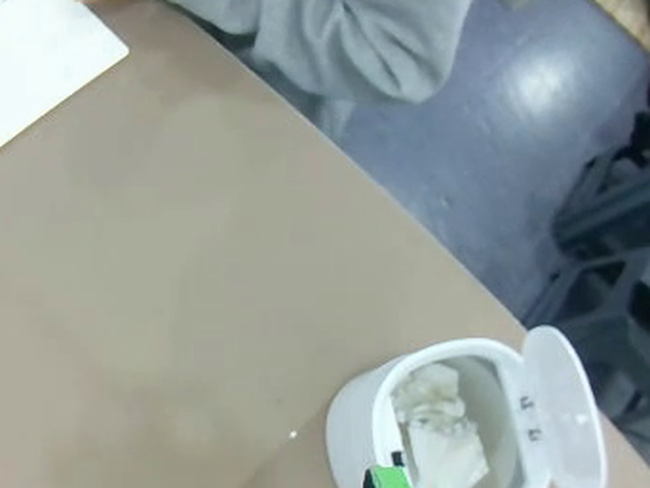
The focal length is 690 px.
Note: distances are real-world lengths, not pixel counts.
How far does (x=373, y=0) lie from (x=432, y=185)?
45.16 inches

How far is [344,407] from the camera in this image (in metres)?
0.52

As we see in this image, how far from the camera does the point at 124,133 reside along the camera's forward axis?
596mm

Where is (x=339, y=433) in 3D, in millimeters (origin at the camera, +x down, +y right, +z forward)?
(145, 13, 516)

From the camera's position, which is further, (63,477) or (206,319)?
(206,319)

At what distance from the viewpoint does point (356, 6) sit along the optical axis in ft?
1.96

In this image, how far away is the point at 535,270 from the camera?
1.72m

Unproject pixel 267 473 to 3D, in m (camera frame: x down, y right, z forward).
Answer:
(0.186, -0.045, 0.537)

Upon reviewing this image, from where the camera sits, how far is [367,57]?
61.2cm

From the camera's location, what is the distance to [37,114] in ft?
1.91

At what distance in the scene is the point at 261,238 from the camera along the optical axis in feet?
1.95

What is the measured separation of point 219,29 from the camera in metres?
0.68

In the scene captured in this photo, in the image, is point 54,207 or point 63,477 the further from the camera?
point 54,207

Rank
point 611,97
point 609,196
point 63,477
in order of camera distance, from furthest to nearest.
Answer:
point 611,97
point 609,196
point 63,477

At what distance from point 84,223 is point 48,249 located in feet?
0.13

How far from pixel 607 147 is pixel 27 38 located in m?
1.70
